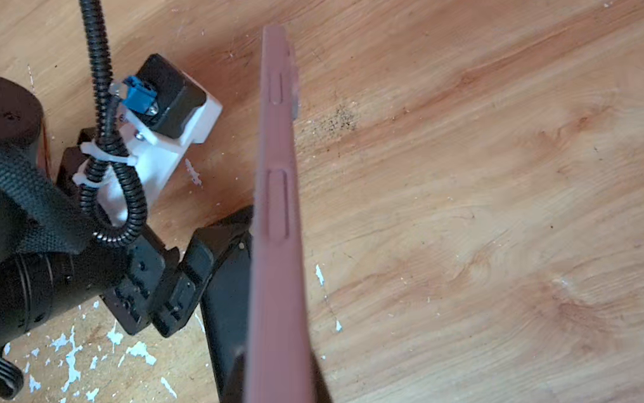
I'd like to know the distance between pixel [109, 257] and pixel [529, 86]. Measure in metres. No need to be exact. Answer in a sentence. My estimate is 0.28 metres.
Pixel [109, 257] is how far from the camera (metres)? No need to be exact. Tell me briefly. Approximately 0.24 metres.
Is the gap between the camera and pixel [520, 22] smaller than 0.4 metres? Write 1 for yes and 0 for no. 1
Could you estimate how far pixel [529, 86] is from the camera (metres)? No need to be exact. Answer in a sentence. I'd estimate 0.28 metres.
Compare the depth of pixel [409, 162] and pixel [55, 37]; which is closer to the camera? Answer in a sentence. It looks like pixel [409, 162] is nearer.
Find the depth of pixel [527, 263]. Measure in metres. No need to be exact. Tell me briefly. Somewhere near 0.28 metres.
Pixel [132, 111] — depth (metres)? No need to be exact. Tell me briefly. 0.22 metres or so.
Quick check: how far is pixel [527, 263] from pixel [409, 162] (metres)? No need to be exact. Tell me briefly. Approximately 0.09 metres.
